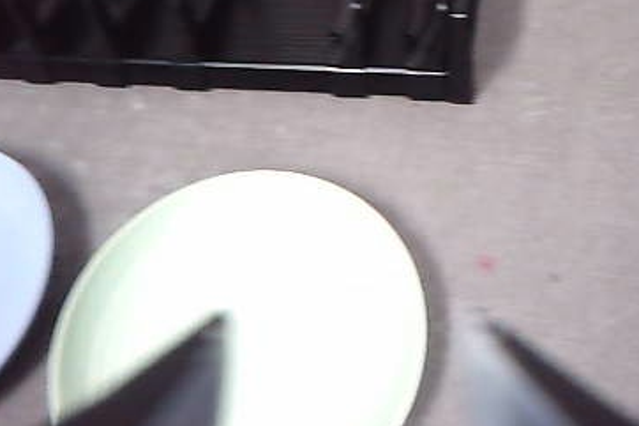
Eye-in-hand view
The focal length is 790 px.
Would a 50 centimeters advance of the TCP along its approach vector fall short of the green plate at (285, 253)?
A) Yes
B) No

B)

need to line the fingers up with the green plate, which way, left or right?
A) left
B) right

A)

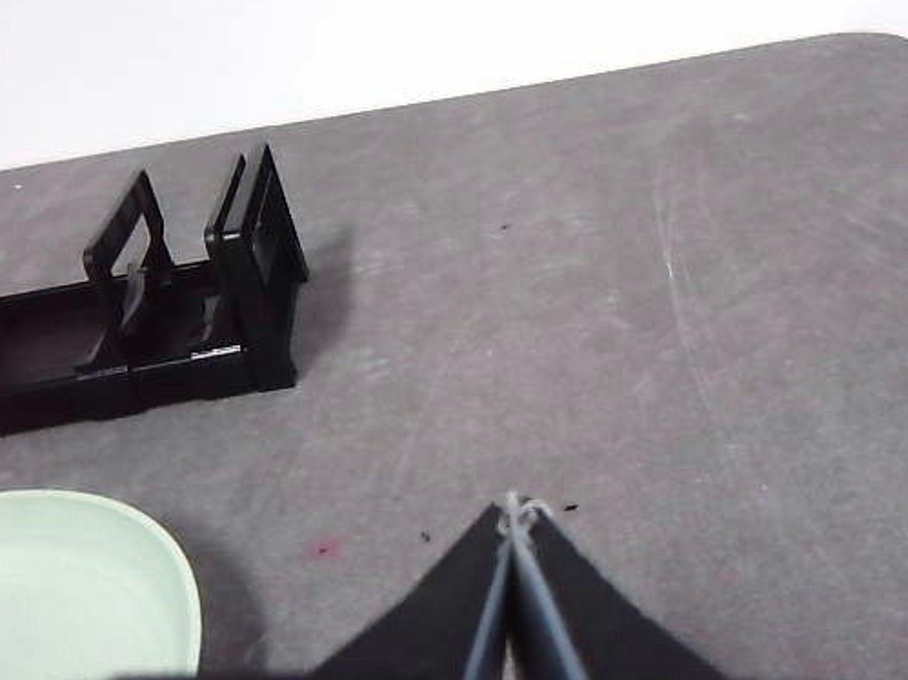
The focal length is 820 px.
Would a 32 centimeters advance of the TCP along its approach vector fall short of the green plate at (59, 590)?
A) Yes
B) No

B)

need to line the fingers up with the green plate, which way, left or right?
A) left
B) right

A)

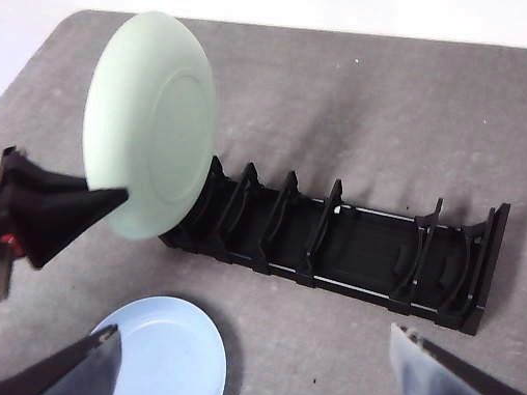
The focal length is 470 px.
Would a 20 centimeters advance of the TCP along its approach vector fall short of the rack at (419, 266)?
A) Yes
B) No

A)

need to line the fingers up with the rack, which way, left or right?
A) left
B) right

B)

